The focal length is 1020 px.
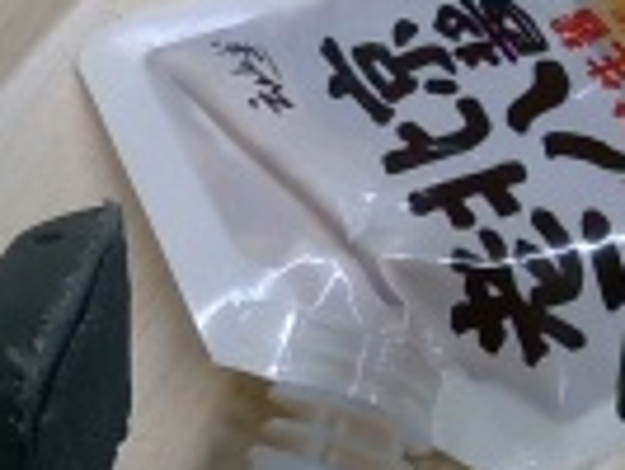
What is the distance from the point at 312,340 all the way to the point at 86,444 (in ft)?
0.16

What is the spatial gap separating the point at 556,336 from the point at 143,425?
0.06 metres

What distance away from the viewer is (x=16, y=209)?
0.482ft

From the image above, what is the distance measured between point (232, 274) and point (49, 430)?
0.06m

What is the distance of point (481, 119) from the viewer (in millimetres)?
151

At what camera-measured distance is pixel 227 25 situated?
0.17 m

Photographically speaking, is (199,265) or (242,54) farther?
(242,54)

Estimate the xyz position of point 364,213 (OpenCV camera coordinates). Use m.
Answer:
(0.007, -0.003, 0.140)

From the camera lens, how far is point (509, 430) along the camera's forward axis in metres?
0.14

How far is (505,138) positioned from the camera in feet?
0.49

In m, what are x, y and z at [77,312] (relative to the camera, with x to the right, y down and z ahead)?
(-0.020, 0.007, 0.087)

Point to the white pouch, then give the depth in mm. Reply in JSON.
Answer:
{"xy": [608, 152], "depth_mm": 150}

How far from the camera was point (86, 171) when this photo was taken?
5.97 inches

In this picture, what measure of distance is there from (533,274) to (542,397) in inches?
0.67

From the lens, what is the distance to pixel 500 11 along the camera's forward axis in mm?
165

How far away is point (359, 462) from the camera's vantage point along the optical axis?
12.4 centimetres

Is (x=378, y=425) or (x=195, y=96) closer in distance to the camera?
(x=378, y=425)

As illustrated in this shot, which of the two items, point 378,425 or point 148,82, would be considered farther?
point 148,82
